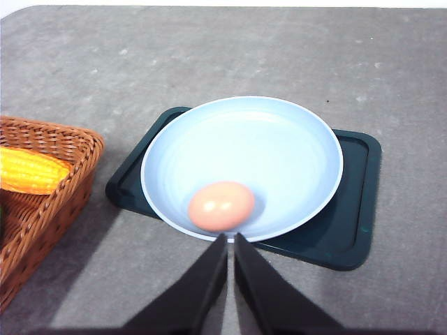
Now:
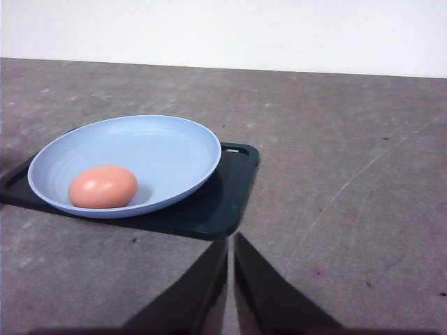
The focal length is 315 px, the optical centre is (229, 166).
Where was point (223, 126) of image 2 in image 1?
[328, 101]
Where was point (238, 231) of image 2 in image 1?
[370, 260]
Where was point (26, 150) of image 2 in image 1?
[125, 137]
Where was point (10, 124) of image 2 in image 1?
[100, 101]
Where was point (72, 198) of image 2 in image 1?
[194, 222]
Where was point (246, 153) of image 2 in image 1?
[366, 147]
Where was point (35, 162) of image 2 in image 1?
[145, 166]
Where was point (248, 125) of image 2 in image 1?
[358, 98]
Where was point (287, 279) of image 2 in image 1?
[436, 331]
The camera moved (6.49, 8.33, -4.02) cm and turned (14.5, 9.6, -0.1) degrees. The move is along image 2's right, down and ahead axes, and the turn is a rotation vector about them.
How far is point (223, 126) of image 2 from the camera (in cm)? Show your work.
Same point in image 1: (328, 101)
Lens distortion: small
With the camera's turn undone = (328, 101) rotated by (-14.5, -9.6, 0.1) degrees = (271, 183)
Disparity in y = 183 - 126 = 57 px
Pixels from centre = 183 - 166 = 17 px
Depth = (focal length × move down - pixels from centre × move ahead) / disparity = (315 × 8.33 - 17 × (-4.02)) / 57 = (2623.95 - (-68.34)) / 57 = 2692.29 / 57 = 47.2 cm
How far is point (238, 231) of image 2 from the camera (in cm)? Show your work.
Same point in image 1: (370, 260)
Lens distortion: small
With the camera's turn undone = (370, 260) rotated by (-14.5, -9.6, 0.1) degrees = (322, 347)
Disparity in y = 347 - 231 = 116 px
Pixels from centre = 347 - 166 = 181 px
Depth = (focal length × move down - pixels from centre × move ahead) / disparity = (315 × 8.33 - 181 × (-4.02)) / 116 = (2623.95 - (-727.62)) / 116 = 3351.57 / 116 = 28.9 cm
